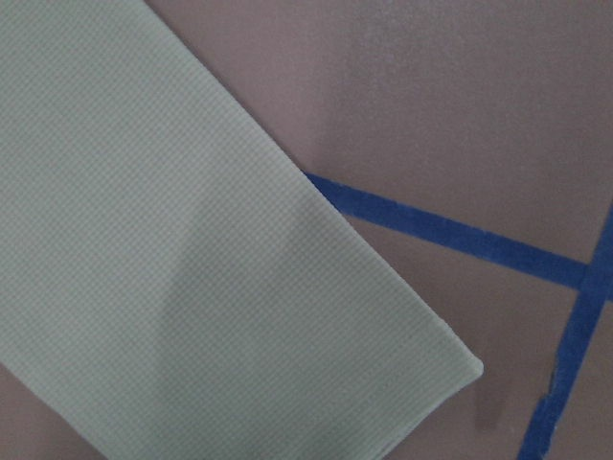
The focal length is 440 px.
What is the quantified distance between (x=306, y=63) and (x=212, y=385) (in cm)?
12.5

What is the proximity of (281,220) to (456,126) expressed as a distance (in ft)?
0.237

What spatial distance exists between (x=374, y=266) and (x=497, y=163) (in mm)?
58

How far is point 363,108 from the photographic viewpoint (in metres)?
0.161

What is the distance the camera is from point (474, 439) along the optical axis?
0.543 ft

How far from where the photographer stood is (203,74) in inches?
6.40

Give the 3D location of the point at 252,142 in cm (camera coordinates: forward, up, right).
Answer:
(16.3, 3.2, -2.0)

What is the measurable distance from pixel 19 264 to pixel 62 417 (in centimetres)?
6.1

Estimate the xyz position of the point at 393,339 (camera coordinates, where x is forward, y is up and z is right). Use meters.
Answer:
(0.165, -0.041, 0.032)

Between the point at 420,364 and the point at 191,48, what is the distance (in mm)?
145

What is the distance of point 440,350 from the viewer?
6.45 inches

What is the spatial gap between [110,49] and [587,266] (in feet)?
0.630

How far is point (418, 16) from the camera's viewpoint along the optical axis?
15.9 centimetres

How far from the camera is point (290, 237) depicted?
16.4 cm

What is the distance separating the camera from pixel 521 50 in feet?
0.521

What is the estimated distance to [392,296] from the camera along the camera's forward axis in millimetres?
164

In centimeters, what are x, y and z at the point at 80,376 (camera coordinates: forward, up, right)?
(17.0, -5.7, -8.7)

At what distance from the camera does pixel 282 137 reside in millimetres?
163
